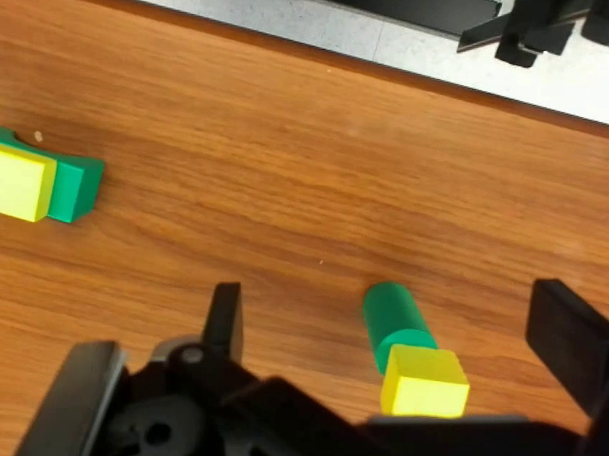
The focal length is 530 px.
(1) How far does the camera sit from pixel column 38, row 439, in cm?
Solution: 8.7 cm
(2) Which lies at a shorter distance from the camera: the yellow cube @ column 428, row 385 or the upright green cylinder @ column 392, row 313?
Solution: the yellow cube
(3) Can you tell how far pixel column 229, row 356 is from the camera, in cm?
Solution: 12.3 cm
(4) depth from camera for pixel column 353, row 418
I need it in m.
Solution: 0.329 m
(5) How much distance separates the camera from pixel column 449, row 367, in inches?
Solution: 9.1 in
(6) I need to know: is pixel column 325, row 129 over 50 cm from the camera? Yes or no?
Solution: no
